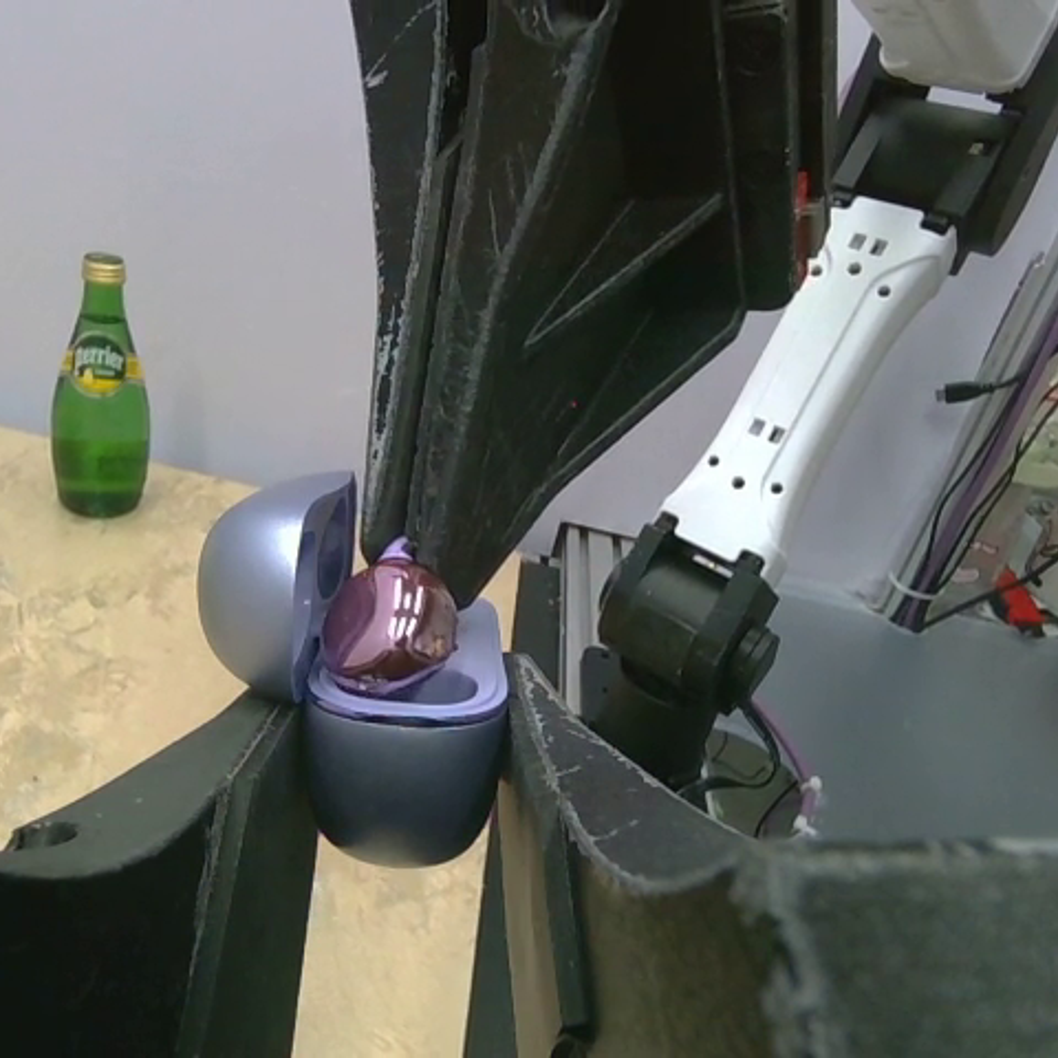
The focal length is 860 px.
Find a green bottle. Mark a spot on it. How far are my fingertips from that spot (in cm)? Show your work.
Where the fingertips would meet: at (411, 678), depth ≈ 14.8 cm
Green bottle: at (100, 430), depth ≈ 60.6 cm
Forward = object depth - fingertip depth = 60.6 - 14.8 = 45.8 cm
Right of the fingertips ≈ -24.6 cm
Down from the fingertips ≈ -9.9 cm
Total distance = √(forward² + right² + down²) = √(45.8² + (-24.6)² + (-9.9)²) = 52.9 cm
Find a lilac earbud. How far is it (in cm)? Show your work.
Position in the image: (389, 627)
Opposite edges: (330, 676), (442, 583)
Size in pixels = √((442 - 330)² + (676 - 583)²) = 146 px
True size ≈ 1.9 cm
Distance from the camera = focal length × true size / size in pixels = 860 × 1.9 / 146 = 11.2 cm
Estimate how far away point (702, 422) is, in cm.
72.0
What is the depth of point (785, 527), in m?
0.425
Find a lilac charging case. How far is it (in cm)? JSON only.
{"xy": [404, 765], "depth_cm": 10.6}
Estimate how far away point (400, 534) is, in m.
0.122
